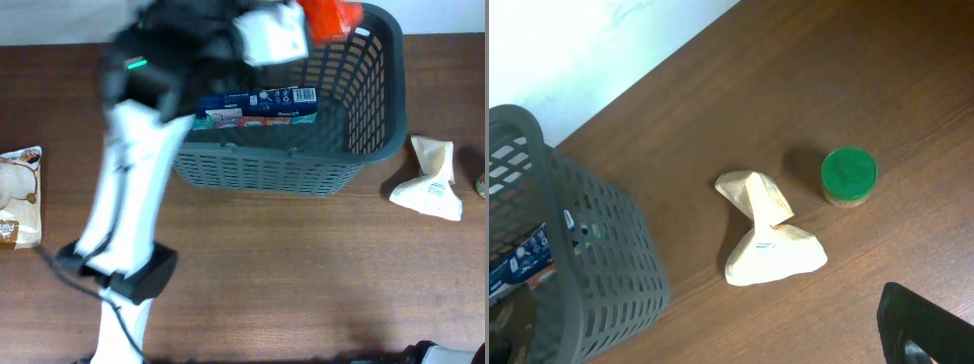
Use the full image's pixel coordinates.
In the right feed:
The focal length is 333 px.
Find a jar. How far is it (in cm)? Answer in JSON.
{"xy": [848, 172], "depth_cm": 41.3}
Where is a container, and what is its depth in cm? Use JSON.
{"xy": [607, 272], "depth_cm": 35.8}
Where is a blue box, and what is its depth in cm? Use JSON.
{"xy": [502, 274], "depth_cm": 53.6}
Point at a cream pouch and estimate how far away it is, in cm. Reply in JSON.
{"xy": [769, 247], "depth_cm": 44.4}
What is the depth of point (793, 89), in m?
0.557
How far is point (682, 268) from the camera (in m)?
0.542
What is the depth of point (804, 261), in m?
0.453
